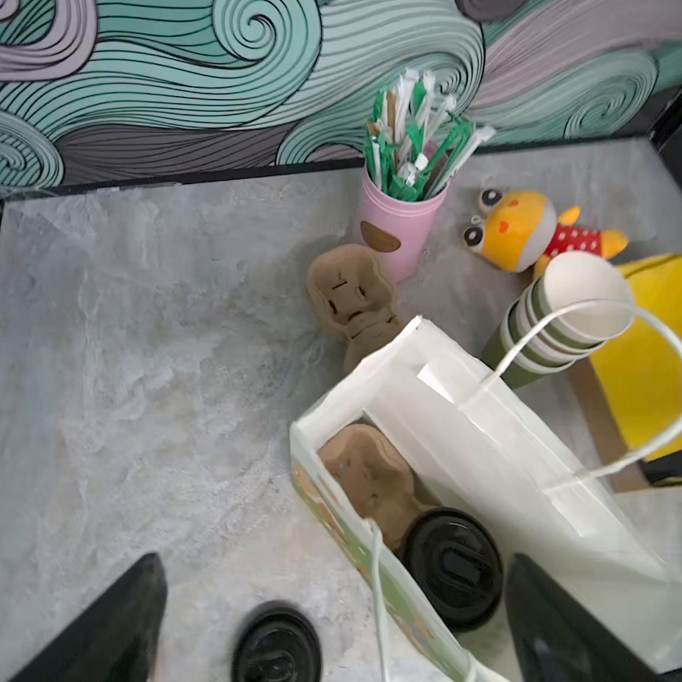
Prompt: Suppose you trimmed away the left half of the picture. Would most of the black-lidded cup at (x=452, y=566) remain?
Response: yes

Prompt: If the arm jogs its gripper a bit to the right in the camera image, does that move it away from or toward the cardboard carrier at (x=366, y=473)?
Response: toward

